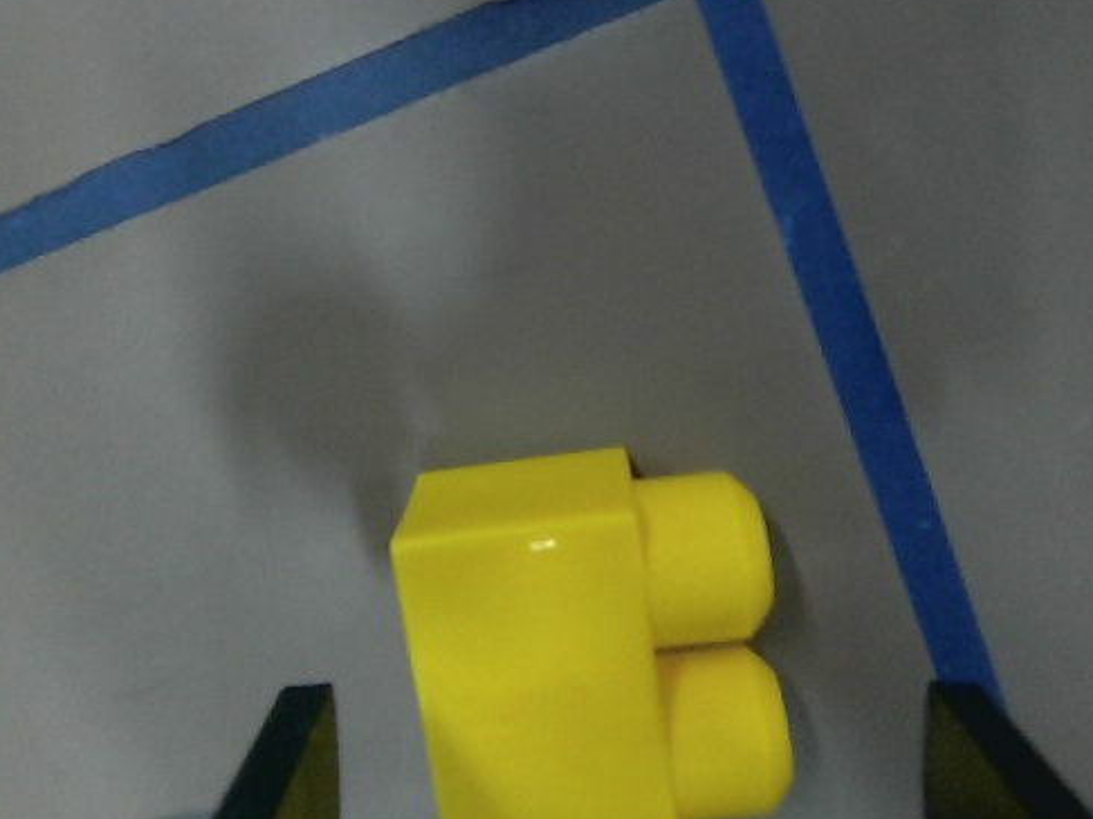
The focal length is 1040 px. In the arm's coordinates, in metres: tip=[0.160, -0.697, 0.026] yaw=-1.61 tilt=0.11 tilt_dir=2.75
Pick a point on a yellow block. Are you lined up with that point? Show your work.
Yellow block: pixel (550, 689)
Spot straight below the gripper: (636, 703)
Error right in the image ≈ -0.013 m
Error up in the image ≈ 0.004 m
Image right, in the arm's axes = (cos(yaw), sin(yaw)) = (cos(-1.61), sin(-1.61)) = (-0.039, -0.999)
Image up, in the arm's axes = (-sin(yaw), cos(yaw)) = (0.999, -0.039)
Move = error right × image right + error up × image up = -0.013 × (-0.039, -0.999) + 0.004 × (0.999, -0.039) = (0.005, 0.013) m
Target = tip + move = (0.160, -0.697) + (0.005, 0.013) = (0.165, -0.684) m
Length of the move = √(0.005² + 0.013²) = 0.014 m
Lined up (within 0.02 m)? 0.014 < 0.02, so yes
